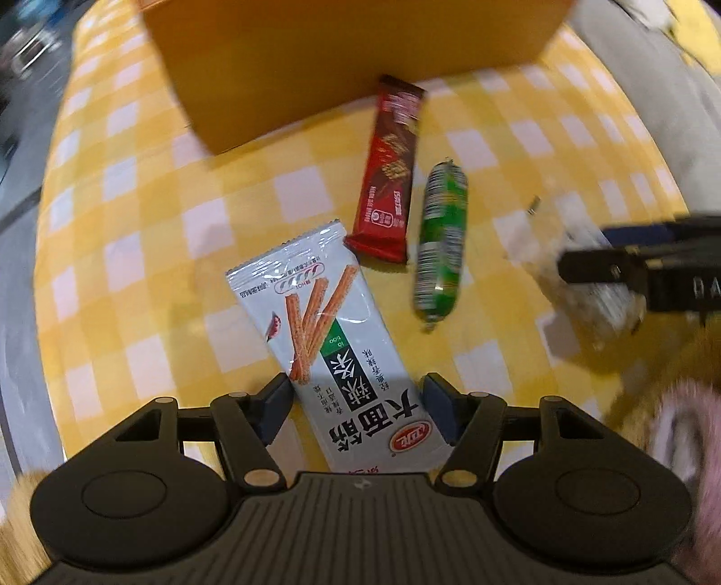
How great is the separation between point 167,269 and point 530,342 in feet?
0.691

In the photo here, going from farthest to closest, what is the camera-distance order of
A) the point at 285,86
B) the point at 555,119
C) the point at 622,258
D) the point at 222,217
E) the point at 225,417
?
the point at 555,119
the point at 222,217
the point at 285,86
the point at 622,258
the point at 225,417

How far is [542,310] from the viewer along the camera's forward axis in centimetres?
18.0

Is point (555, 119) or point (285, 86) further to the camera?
point (555, 119)

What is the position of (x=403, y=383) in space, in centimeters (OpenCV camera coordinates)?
(2.0, 4.1, 16.2)

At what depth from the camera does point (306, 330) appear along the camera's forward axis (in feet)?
0.522

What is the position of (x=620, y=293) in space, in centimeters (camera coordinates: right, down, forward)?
(15.3, -0.4, 15.7)

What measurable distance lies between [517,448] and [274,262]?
6.59 inches

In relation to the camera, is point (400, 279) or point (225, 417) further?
point (400, 279)

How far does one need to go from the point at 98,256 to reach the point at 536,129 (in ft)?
1.034

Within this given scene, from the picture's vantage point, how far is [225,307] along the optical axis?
165mm

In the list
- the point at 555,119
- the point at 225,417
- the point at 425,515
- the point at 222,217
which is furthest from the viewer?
the point at 555,119

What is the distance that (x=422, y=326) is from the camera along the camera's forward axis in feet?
0.567

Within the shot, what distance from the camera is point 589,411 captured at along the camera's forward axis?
0.172m

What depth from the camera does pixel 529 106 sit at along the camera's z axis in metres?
0.207

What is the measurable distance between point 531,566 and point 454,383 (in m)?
0.136

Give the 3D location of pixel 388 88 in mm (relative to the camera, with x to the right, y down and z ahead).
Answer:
(16, -130, 176)

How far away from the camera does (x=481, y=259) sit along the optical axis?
18.2cm

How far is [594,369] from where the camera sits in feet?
0.581

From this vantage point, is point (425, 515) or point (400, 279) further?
point (400, 279)

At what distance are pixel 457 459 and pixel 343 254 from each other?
12.2cm

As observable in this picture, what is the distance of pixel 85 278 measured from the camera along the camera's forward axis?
158 mm

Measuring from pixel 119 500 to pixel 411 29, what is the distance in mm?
223
